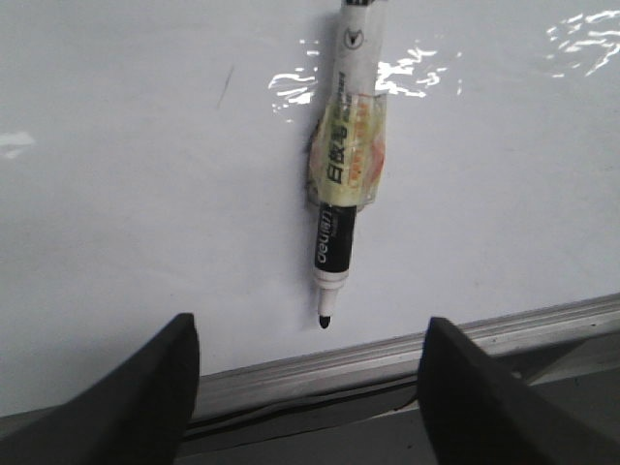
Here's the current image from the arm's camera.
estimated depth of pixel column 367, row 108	16.5 cm.
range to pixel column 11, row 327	19.7 cm.
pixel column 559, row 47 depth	19.3 cm.
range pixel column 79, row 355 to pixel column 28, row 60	12.0 cm.
